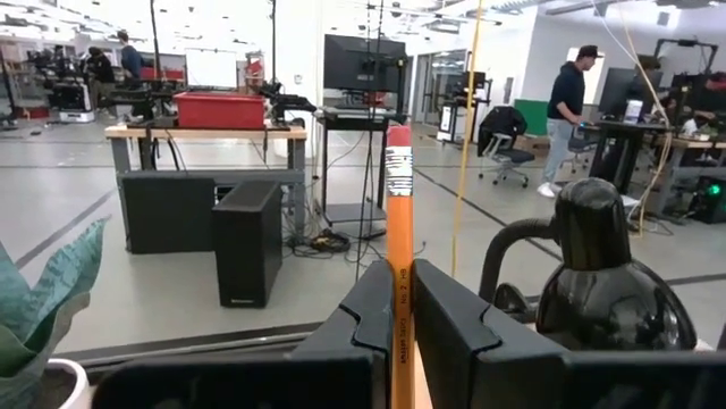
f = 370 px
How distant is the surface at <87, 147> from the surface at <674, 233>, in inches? Approx. 275.8 in
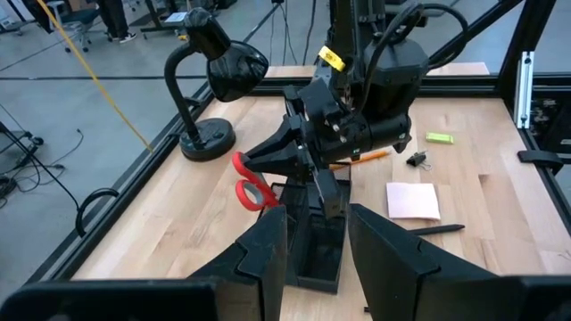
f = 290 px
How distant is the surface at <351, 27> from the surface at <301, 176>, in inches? Approx. 7.4 in
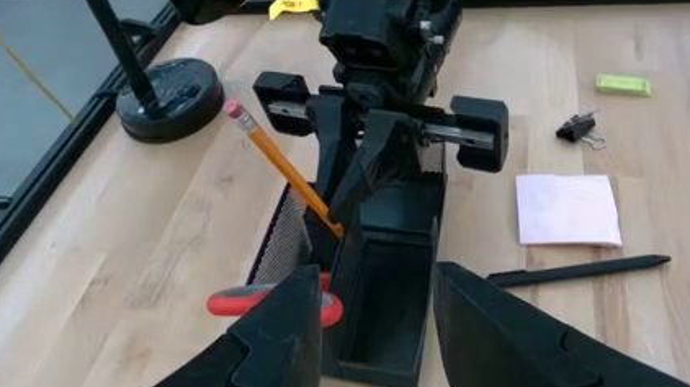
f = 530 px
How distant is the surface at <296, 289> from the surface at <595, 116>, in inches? Approx. 19.8 in
